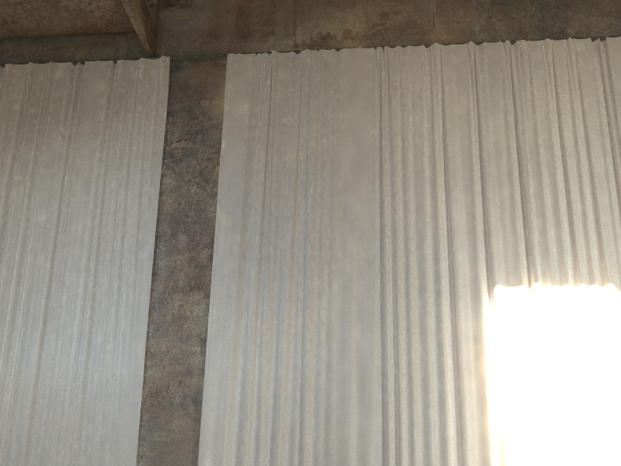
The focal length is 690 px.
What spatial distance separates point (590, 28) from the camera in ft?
38.6

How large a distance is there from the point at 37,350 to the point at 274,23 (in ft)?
22.1

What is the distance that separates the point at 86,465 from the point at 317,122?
626 centimetres

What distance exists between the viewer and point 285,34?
12.3 metres

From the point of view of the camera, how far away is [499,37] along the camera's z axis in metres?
11.8

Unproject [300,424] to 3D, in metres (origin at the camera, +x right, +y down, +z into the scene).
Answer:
(-0.14, 2.65, 9.29)

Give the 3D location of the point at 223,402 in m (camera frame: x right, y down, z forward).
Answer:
(-1.23, 2.38, 9.48)

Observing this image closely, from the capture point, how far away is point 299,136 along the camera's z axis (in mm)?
11254

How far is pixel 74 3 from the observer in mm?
11977

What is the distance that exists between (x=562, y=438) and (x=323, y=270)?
13.4 feet

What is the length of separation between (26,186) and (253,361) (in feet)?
15.8

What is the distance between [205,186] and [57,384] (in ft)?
12.5

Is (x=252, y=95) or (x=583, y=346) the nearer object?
(x=583, y=346)

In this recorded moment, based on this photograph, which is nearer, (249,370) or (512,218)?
(249,370)

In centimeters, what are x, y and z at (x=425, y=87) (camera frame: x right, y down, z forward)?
(185, -231, 1139)

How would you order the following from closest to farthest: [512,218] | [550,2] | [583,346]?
[583,346], [512,218], [550,2]

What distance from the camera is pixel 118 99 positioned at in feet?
38.9

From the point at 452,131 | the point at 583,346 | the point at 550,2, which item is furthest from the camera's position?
the point at 550,2

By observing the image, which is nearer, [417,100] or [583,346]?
[583,346]

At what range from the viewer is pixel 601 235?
1002 cm

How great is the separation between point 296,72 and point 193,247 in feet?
11.2

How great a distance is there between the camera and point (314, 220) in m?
10.5

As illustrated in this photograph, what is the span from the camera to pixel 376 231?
10391 mm
